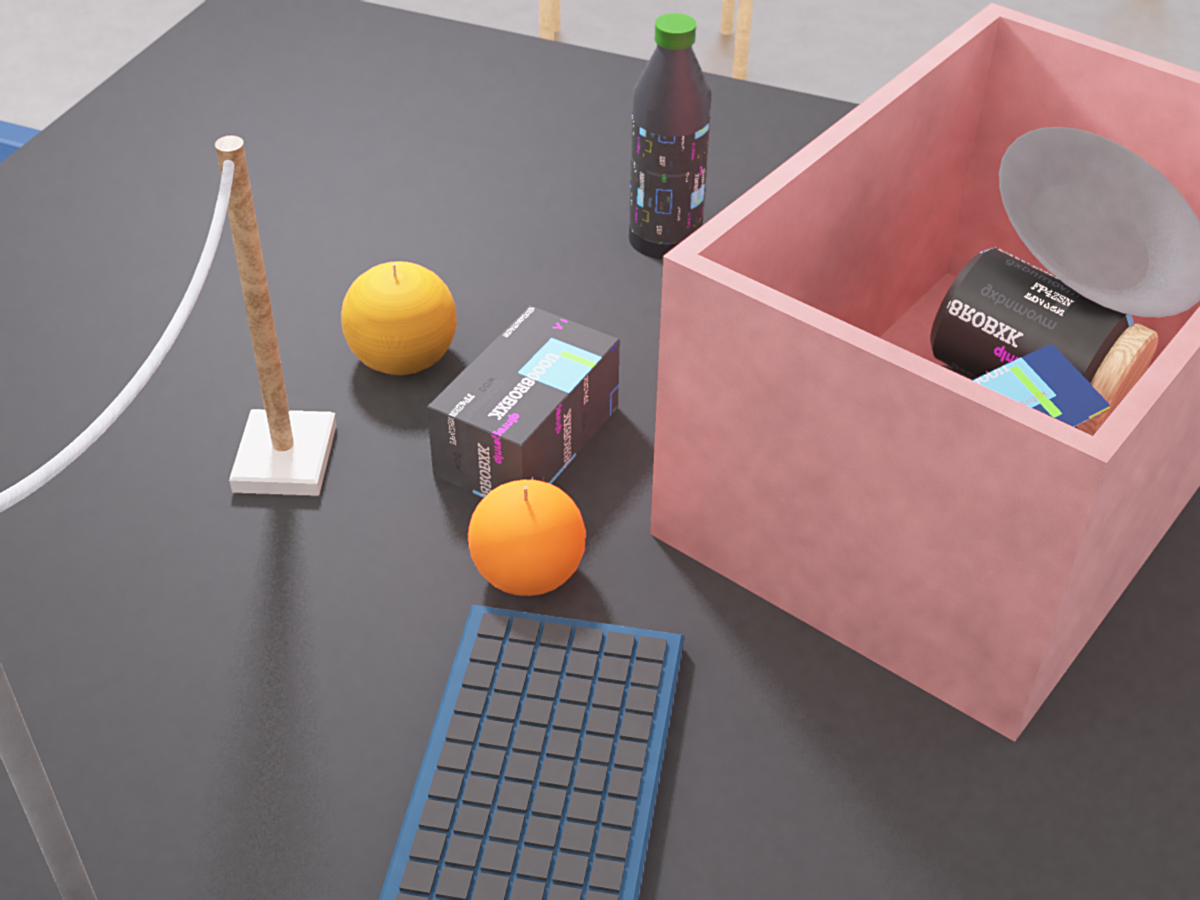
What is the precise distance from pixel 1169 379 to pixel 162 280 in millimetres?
753

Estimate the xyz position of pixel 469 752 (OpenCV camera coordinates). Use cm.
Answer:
(-7.2, 16.7, 84.2)

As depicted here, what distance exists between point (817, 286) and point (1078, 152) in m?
0.182

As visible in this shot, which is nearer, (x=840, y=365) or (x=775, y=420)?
(x=840, y=365)

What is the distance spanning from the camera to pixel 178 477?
40.20 inches

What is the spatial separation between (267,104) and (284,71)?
5.9 cm

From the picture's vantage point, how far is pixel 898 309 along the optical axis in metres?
1.139

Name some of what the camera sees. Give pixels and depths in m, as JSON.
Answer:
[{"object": "bottle", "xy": [669, 141], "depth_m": 1.131}, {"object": "jar", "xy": [1034, 317], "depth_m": 0.889}]

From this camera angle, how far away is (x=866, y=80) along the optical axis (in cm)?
322.1

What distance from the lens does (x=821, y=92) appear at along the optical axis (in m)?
3.183

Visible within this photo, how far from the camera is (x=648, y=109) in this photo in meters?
1.120

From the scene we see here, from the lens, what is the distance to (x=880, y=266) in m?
1.070

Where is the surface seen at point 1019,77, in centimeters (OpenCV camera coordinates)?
(29.0, -25.8, 105.9)

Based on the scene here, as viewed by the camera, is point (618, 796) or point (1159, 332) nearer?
point (618, 796)

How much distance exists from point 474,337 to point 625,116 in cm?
33.3

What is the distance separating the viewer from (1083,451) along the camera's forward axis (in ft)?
2.385

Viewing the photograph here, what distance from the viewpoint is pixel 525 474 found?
977 millimetres
